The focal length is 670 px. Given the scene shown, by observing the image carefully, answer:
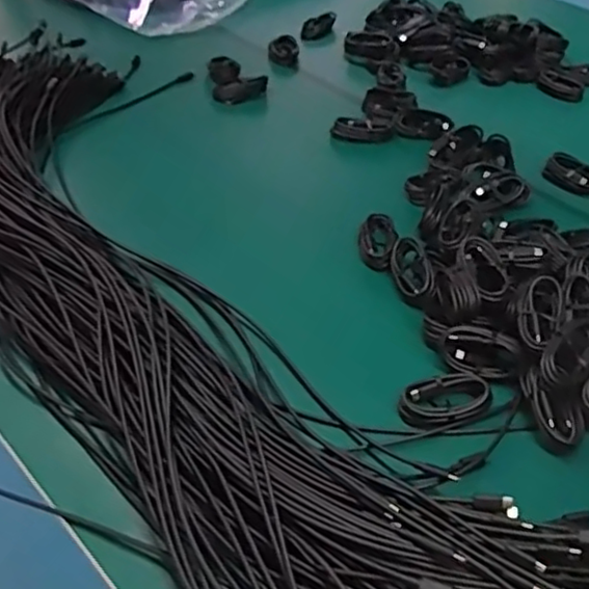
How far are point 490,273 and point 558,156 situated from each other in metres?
0.27

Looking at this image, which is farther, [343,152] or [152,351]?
[343,152]

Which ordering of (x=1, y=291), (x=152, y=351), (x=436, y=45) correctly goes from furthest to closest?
(x=436, y=45)
(x=1, y=291)
(x=152, y=351)

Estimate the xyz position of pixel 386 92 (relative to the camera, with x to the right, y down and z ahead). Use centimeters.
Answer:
(12.6, -27.1, 90.3)

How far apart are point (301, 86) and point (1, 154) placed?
39.2cm

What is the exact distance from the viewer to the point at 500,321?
0.57m

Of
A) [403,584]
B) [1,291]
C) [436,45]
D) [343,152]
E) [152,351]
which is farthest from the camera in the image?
[436,45]

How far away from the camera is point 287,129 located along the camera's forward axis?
867 mm

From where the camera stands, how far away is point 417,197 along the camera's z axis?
0.74 m

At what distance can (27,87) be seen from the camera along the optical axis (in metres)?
0.85

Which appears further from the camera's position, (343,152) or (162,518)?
(343,152)

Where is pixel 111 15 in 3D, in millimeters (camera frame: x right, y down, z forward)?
(-278, -430, 1087)

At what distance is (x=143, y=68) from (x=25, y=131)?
24.9cm

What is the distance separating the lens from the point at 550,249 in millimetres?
618

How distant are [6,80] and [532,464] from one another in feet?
2.46

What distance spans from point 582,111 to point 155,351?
721 mm

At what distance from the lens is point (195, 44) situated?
3.423 feet

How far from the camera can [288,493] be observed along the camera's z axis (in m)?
0.43

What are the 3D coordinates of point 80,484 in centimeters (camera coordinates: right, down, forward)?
(-16.6, 14.9, 53.7)

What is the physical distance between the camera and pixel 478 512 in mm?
429

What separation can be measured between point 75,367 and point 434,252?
1.146 ft

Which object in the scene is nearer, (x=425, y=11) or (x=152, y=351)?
(x=152, y=351)

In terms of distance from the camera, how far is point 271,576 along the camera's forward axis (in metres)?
0.41
